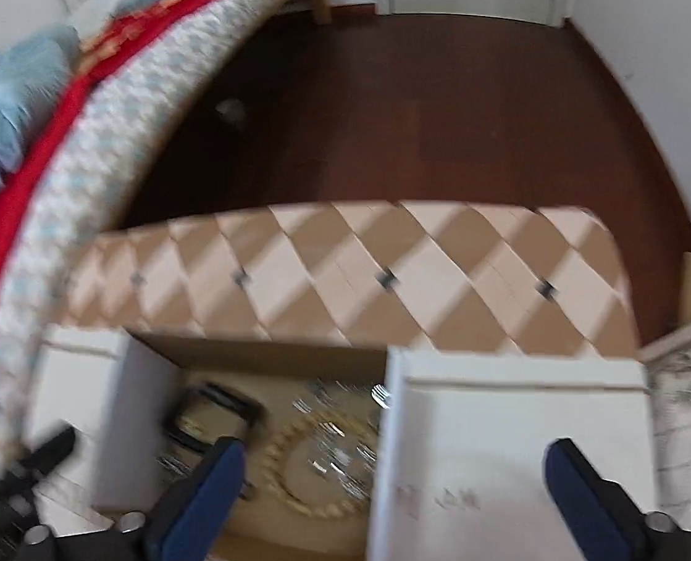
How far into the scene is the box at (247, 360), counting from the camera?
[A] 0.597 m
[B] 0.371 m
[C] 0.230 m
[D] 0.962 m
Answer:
C
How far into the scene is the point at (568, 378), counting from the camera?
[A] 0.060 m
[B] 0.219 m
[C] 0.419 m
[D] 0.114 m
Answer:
B
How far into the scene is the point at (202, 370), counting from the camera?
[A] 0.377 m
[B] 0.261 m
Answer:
B
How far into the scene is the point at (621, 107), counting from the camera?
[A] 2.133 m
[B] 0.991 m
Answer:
B
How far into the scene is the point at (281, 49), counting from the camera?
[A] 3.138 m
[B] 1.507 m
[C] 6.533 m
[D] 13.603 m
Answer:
B
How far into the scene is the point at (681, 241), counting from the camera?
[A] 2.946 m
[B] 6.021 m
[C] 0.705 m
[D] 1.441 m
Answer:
C
